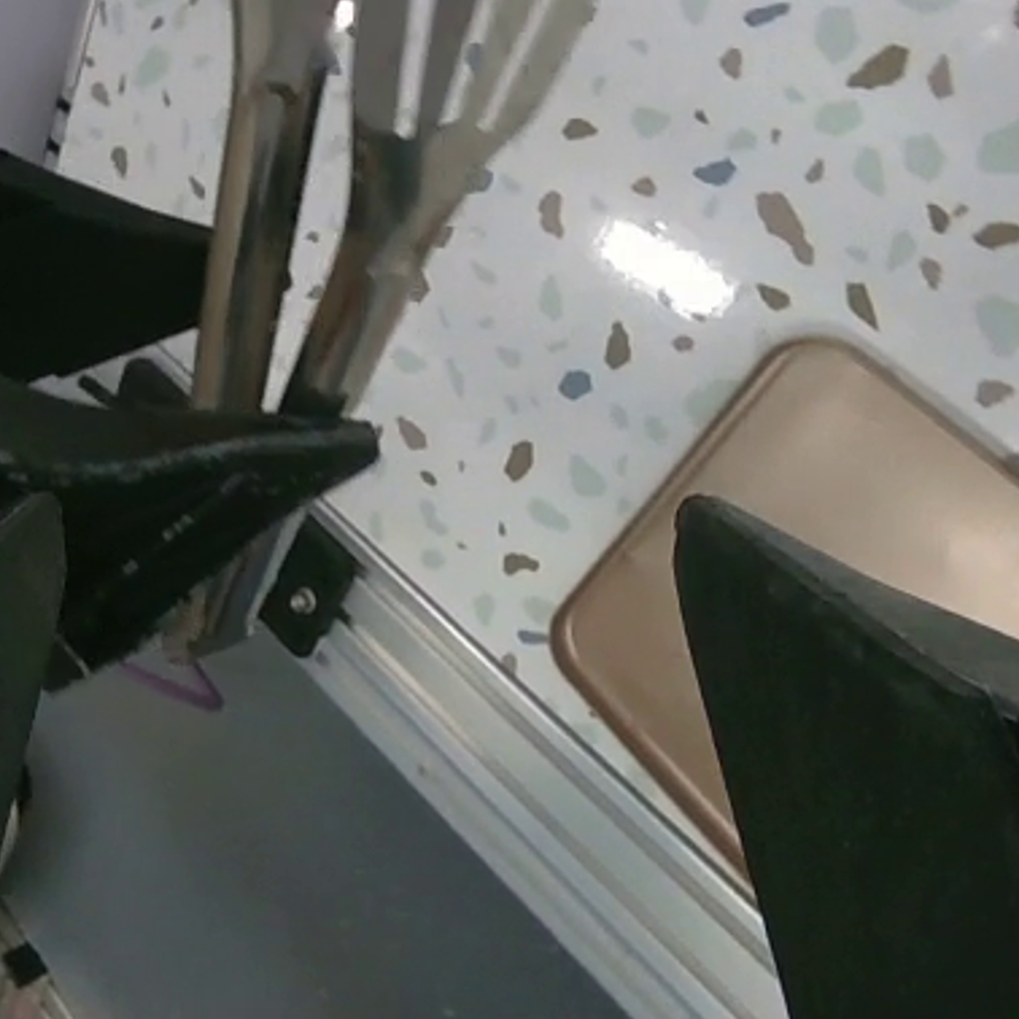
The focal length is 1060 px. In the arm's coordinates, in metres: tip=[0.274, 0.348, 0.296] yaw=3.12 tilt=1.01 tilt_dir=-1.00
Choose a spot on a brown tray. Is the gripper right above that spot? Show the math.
Brown tray: at (826, 446)
Where the gripper would land: (919, 386)
Gap right in the image ≈ -0.029 m
Gap up in the image ≈ -0.024 m
Image right, in the arm's axes = (cos(yaw), sin(yaw)) = (cos(3.12), sin(3.12)) = (-1.000, 0.022)
Image up, in the arm's axes = (-sin(yaw), cos(yaw)) = (-0.022, -1.000)
Move = gap right × image right + gap up × image up = -0.029 × (-1.000, 0.022) + (-0.024) × (-0.022, -1.000) = (0.030, 0.023) m
Target = tip + move = (0.274, 0.348) + (0.030, 0.023) = (0.304, 0.371) m
Length of the move = √(0.030² + 0.023²) = 0.038 m
Lined up (within 0.02 m)? 0.038 ≥ 0.02, so no
